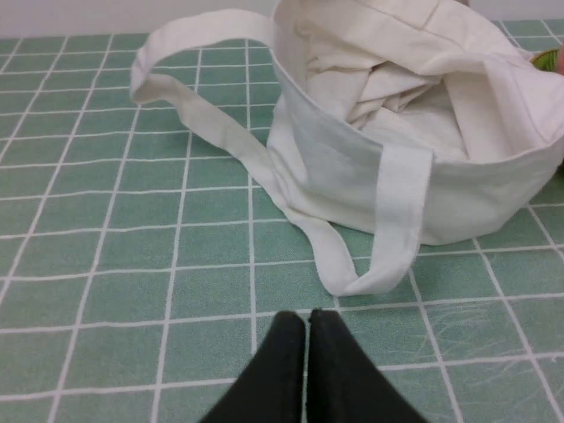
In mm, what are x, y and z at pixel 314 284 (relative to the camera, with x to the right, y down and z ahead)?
(19, 43, 309)

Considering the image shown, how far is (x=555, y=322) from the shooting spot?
0.945 ft

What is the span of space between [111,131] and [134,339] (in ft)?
0.684

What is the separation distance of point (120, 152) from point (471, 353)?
0.935 feet

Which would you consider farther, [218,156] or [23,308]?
[218,156]

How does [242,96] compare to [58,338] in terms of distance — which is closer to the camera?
[58,338]

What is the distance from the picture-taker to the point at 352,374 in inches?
3.38

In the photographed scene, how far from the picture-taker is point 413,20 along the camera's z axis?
1.329ft

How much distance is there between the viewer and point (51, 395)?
0.843 feet

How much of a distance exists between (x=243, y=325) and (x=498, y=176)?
0.153 meters

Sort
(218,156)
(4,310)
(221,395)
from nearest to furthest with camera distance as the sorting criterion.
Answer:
(221,395)
(4,310)
(218,156)

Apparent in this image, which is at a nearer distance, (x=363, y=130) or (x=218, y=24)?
(x=218, y=24)

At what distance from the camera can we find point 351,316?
0.291m

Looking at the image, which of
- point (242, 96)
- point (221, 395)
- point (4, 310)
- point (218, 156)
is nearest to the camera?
point (221, 395)

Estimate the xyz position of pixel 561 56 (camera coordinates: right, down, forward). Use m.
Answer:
(0.224, -0.125, 0.423)

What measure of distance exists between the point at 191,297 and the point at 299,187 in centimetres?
9.9

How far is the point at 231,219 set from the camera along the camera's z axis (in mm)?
351

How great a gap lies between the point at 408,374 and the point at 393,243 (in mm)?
66

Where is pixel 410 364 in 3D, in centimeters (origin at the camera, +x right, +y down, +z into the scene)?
(6.5, 7.8, 26.9)

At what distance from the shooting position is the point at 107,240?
336mm

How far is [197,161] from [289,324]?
30.5 cm

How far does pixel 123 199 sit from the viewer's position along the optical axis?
1.201 feet

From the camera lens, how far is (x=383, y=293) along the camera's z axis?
0.303 meters
